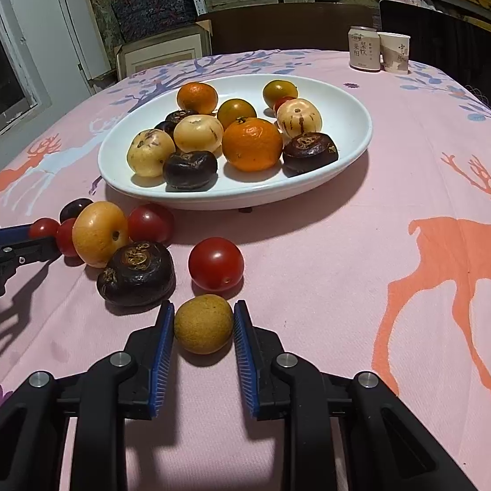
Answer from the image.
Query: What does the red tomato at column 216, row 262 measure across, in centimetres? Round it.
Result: 3 centimeters
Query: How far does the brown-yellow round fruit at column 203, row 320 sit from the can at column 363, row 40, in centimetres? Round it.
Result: 55 centimeters
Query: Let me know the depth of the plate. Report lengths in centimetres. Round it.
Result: 22 centimeters
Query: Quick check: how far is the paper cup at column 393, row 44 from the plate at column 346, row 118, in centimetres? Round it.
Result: 36 centimeters
